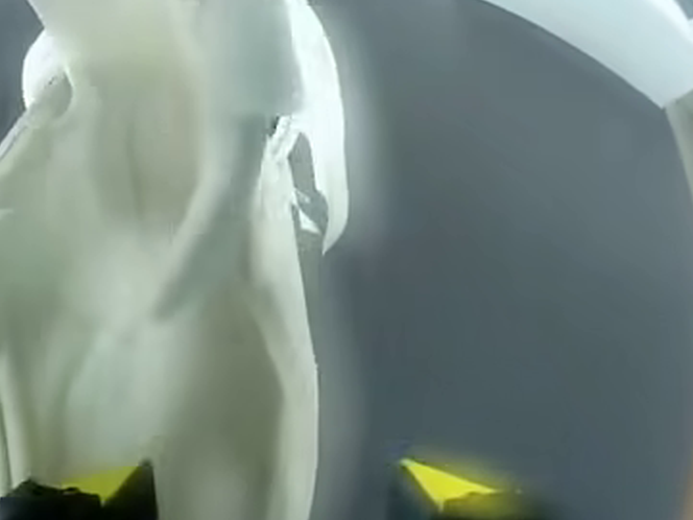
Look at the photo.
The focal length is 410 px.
Q: Which object, point (x=548, y=334) or point (x=594, y=160), has more distance to the camera?
A: point (x=594, y=160)
Q: Which object, point (x=23, y=58) or point (x=498, y=31), has more distance to the camera?
A: point (x=498, y=31)
Q: Checking: how far is point (x=455, y=181) from my camera right now, in cm? No need to be exact.
A: 21
Q: Is point (x=551, y=411) in excess of 30 centimetres from the lens? Write 1 for yes and 0 for no.
A: 0
Q: the depth at point (x=540, y=213), in cm? No need to be exact.
A: 22
Q: Estimate how far point (x=455, y=181) lies from point (x=594, y=160) in the physical scene. Report lengths in cm. No need to be exact.
A: 14
